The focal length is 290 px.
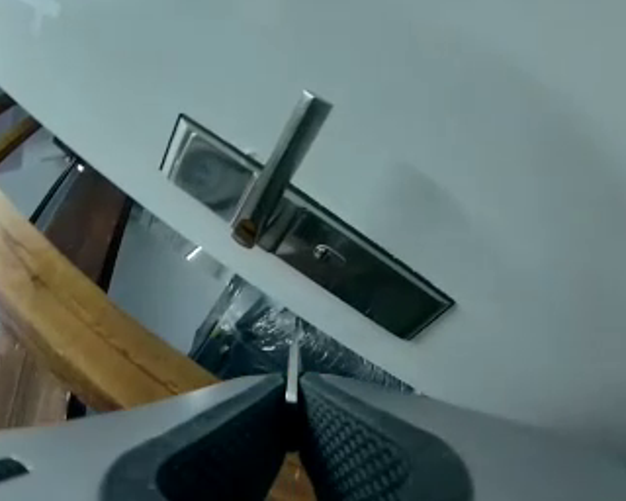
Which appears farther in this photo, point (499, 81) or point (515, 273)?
point (515, 273)

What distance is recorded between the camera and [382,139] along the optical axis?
23.8 centimetres

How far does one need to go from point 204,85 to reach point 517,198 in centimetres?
30.4

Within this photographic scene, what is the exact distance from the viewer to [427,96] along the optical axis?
0.698 feet

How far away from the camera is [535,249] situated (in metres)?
0.249

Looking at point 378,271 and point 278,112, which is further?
point 378,271

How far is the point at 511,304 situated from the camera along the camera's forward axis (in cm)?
28.1

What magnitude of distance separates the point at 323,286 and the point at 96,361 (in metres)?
0.424

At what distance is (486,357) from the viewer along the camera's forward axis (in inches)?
12.60

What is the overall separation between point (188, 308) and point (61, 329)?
8.745ft

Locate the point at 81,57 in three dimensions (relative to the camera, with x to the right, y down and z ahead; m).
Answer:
(-0.273, -0.228, 0.250)

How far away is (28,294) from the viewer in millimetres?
408

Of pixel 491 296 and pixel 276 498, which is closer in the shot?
pixel 491 296

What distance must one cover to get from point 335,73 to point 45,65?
0.388 meters

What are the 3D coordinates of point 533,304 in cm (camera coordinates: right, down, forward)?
(23.3, 5.8, 27.5)

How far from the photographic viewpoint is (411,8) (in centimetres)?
18.3

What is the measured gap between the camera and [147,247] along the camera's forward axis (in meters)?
2.950

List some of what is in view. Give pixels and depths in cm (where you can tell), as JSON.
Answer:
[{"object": "lock plate", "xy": [325, 253], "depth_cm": 29.4}, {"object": "small silver key", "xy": [292, 374]}, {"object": "handle", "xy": [284, 175], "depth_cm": 20.0}]
